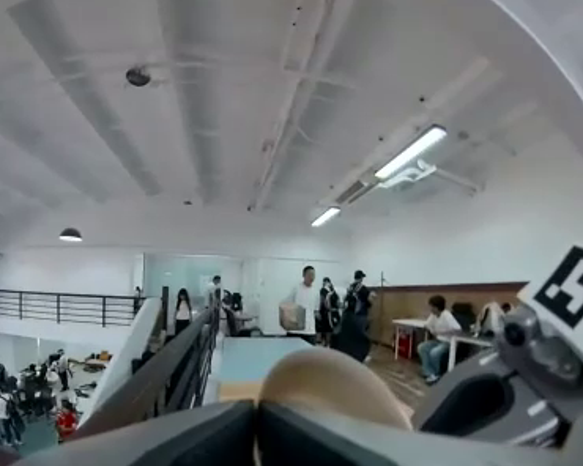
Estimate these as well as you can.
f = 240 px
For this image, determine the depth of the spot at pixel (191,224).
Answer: ~5993 millimeters
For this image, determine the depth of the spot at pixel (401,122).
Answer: ~3196 millimeters
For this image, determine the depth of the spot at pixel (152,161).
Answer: ~4353 millimeters
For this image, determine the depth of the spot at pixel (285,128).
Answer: ~3252 millimeters
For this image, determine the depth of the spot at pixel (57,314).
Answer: ~4333 millimeters
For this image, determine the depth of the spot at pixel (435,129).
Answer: ~2410 millimeters
